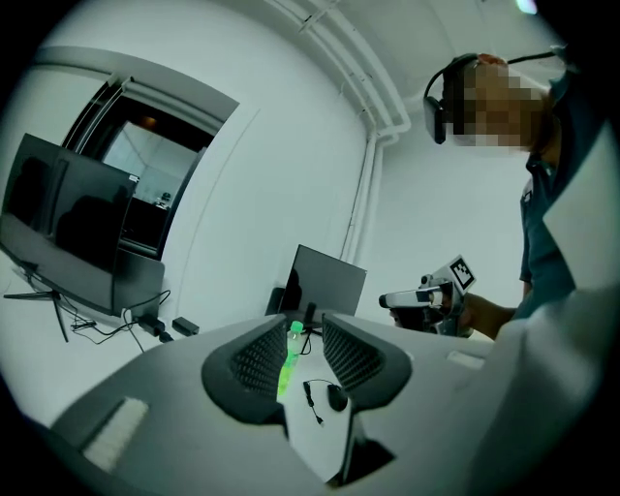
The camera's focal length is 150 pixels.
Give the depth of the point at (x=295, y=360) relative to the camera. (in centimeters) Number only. 33.5
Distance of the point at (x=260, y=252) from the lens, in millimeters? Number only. 703
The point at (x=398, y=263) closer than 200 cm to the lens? yes
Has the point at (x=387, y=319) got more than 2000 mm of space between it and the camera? no
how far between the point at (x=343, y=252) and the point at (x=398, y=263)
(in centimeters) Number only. 47.2
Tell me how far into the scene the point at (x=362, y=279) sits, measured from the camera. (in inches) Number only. 36.8
